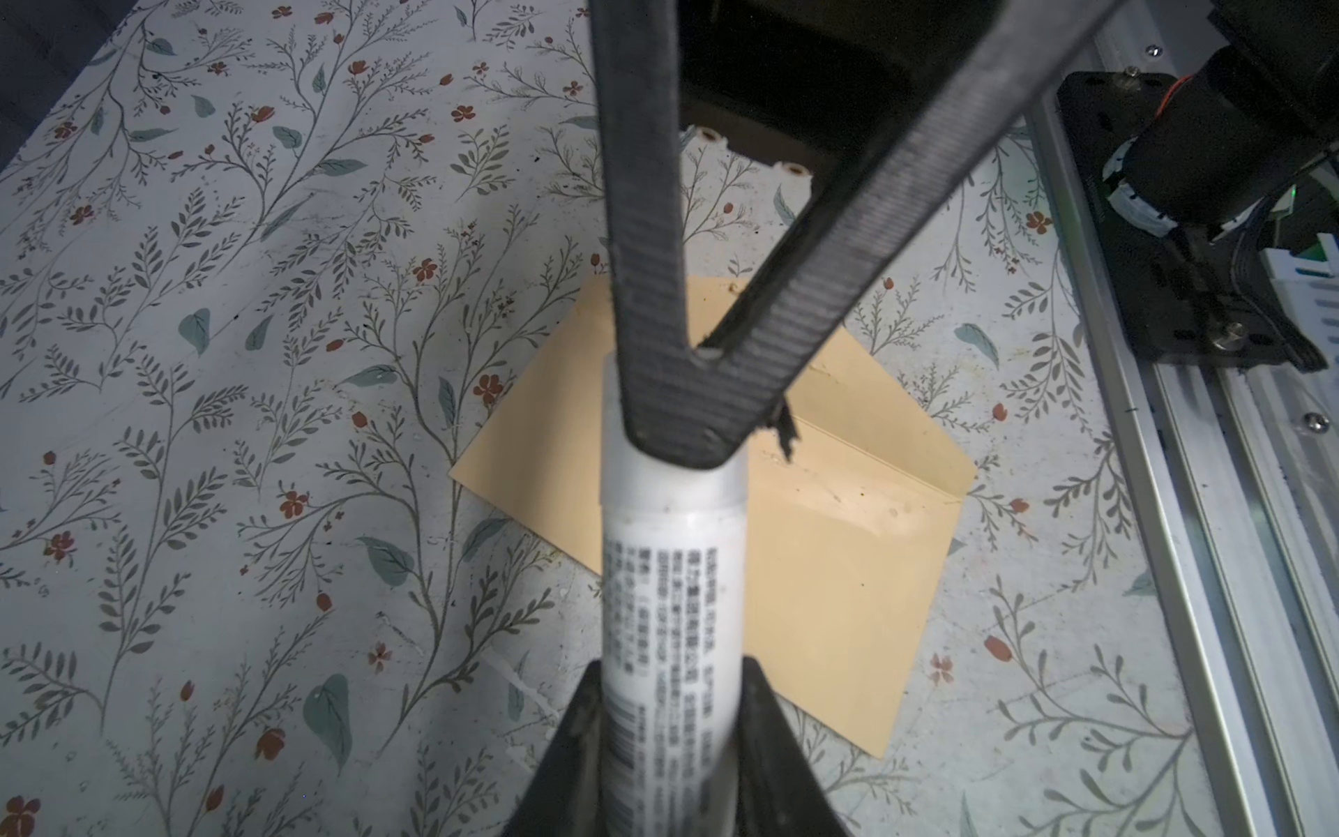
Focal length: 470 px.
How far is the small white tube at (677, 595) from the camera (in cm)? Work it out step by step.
True size: about 2.3 cm
Edge pixels: (601, 595), (744, 596)
Size in the image = sqrt((744 - 601)^2 + (596 - 595)^2) = 143 px
Depth = focal length * true size / size in the image = 470 * 2.3 / 143 = 7.6 cm
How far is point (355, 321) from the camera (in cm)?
27.1
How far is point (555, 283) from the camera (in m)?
0.28
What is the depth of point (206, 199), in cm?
31.3
